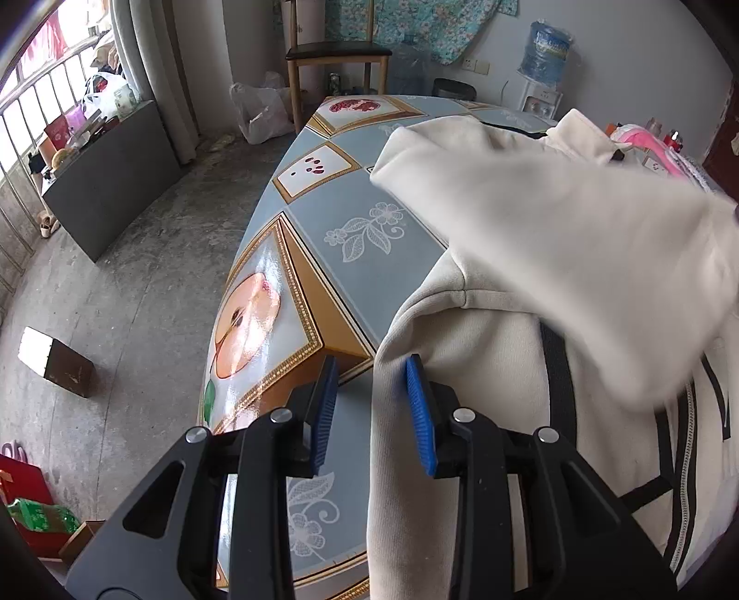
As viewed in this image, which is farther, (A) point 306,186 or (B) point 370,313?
(A) point 306,186

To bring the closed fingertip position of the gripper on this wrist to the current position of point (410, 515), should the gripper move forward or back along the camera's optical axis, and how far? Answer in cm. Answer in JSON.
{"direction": "back", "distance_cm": 4.0}

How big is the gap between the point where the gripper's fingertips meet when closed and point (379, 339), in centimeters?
1.7

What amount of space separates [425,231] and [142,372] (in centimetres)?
80.9

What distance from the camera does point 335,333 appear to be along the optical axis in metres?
0.14

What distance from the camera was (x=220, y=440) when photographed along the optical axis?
0.07 metres

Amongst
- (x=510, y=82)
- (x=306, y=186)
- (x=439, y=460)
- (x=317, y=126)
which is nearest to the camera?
(x=439, y=460)

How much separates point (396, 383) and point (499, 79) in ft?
6.57

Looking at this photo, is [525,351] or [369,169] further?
[369,169]

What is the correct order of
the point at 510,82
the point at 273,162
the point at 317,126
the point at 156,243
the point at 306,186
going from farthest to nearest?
the point at 510,82
the point at 273,162
the point at 156,243
the point at 317,126
the point at 306,186

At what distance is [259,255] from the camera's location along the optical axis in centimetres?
18.5

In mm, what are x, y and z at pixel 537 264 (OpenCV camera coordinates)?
(96, -18, 142)

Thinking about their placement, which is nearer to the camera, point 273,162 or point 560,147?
point 560,147

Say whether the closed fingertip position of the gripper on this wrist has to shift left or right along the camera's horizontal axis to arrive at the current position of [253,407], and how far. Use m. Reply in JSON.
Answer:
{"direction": "left", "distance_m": 0.057}

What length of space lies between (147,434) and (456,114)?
92.8 cm

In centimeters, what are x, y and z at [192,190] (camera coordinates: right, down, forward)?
(-72.8, -43.1, 94.0)

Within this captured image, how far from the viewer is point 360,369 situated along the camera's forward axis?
0.431 ft

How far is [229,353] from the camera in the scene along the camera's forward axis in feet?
0.49

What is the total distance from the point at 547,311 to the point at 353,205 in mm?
147

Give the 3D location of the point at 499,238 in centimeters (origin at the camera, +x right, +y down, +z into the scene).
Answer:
(7.5, -3.3, 15.0)

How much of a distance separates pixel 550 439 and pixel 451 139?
0.25 m

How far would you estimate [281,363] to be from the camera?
135 mm

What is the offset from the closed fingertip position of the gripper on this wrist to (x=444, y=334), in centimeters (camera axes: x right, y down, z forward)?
(3.7, -1.6, 0.5)

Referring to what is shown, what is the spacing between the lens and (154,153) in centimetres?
80.1

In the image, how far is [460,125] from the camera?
237 mm

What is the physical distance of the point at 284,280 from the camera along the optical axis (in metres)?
0.17
